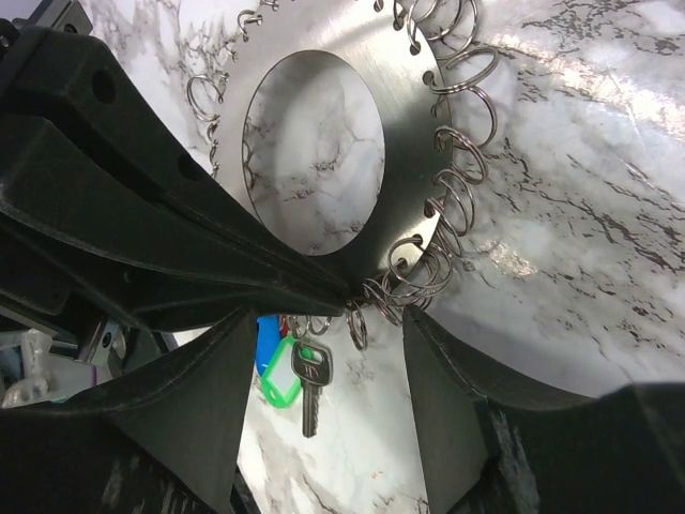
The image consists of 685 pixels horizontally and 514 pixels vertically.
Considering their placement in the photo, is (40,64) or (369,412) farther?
(369,412)

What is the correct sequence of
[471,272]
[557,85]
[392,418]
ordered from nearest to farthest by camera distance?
[557,85] < [471,272] < [392,418]

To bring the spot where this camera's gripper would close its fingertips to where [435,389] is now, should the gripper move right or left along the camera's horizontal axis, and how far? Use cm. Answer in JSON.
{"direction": "right", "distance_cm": 2.6}

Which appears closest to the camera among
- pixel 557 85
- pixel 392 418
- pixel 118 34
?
pixel 557 85

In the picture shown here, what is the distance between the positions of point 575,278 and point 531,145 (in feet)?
0.138

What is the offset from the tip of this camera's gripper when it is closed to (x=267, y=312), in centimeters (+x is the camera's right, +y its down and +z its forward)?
(-2.6, 0.2, 2.6)

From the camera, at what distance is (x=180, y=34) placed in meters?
0.288

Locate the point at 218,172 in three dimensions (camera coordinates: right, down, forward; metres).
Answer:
(-0.076, -0.052, 0.251)

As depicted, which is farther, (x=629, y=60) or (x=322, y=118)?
(x=322, y=118)

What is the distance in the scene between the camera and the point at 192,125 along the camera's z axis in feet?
0.936

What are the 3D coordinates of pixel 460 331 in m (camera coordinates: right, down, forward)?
(0.041, 0.026, 0.149)

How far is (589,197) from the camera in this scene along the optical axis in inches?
4.60

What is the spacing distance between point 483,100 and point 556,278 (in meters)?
0.062

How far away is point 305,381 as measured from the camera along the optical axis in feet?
0.699

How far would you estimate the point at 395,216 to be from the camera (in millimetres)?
161

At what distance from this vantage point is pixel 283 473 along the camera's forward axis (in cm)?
23.8

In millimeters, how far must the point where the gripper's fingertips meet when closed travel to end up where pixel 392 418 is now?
60

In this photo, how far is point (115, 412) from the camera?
6.0cm

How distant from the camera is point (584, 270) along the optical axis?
0.119 metres

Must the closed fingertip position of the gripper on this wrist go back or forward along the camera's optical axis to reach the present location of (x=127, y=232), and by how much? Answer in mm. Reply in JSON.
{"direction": "back", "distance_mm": 38}

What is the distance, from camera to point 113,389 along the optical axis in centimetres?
7.9

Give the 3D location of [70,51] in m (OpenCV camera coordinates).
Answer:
(-0.065, -0.049, 0.099)

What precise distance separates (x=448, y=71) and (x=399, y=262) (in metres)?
0.070

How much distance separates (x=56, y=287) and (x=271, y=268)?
6.3 cm

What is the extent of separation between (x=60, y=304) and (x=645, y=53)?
6.83 inches

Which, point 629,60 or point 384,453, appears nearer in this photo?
point 629,60

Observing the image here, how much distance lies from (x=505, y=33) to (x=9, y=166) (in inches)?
5.40
